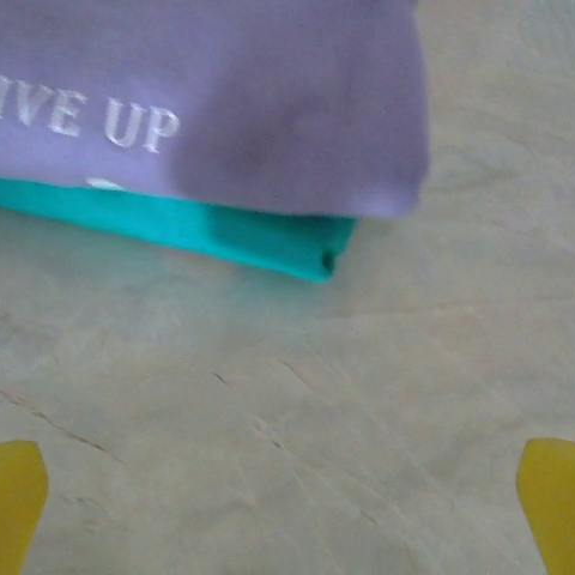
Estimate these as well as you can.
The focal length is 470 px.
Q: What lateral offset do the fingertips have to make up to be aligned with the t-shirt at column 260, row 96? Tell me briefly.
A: Approximately 0.005 meters to the left.
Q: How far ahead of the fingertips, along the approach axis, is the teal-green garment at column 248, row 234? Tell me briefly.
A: Approximately 0.077 meters.
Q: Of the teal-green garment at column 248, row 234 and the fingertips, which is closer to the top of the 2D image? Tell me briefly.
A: The teal-green garment at column 248, row 234 is nearer the top of the 2D image than the fingertips.
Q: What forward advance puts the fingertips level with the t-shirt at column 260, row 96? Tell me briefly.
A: About 0.078 meters along the axis.
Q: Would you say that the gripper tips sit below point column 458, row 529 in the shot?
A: No.
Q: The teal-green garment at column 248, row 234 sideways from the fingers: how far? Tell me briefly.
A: From here, 0.010 meters to the left.
